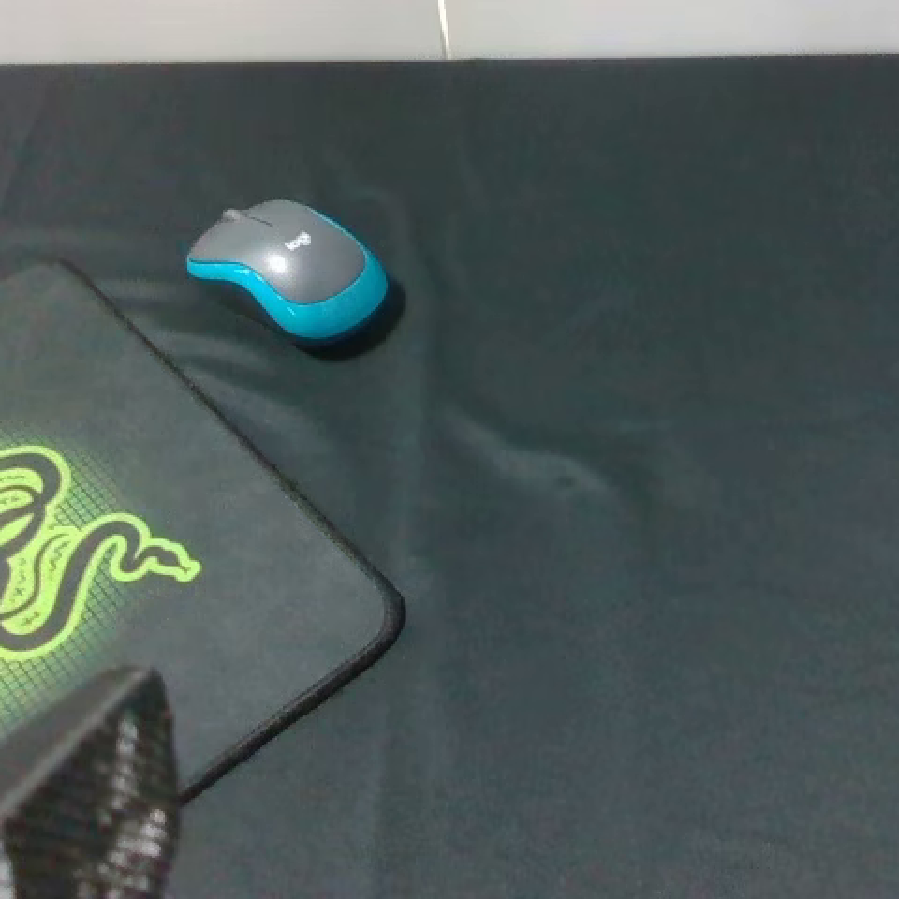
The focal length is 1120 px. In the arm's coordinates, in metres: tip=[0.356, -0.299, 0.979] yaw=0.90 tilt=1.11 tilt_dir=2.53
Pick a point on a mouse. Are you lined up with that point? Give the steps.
Mouse: at (289, 268)
Where the gripper would land if lowered vertically: below the picture
Gap right in the picture ~ -0.136 m
Gap up in the picture ~ 0.307 m
Picture right, in the arm's axes = (cos(yaw), sin(yaw)) = (cos(0.90), sin(0.90)) = (0.622, 0.783)
Picture up, in the arm's axes = (-sin(yaw), cos(yaw)) = (-0.783, 0.622)
Move = gap right * picture right + gap up * picture up = -0.136 * (0.622, 0.783) + 0.307 * (-0.783, 0.622) = (-0.325, 0.084) m
Goal = tip + move = (0.356, -0.299) + (-0.325, 0.084) = (0.031, -0.215) m
Length of the move = sqrt((-0.325)**2 + 0.084**2) = 0.336 m
Lined up (within 0.02 m)? 0.336 >= 0.02, so no
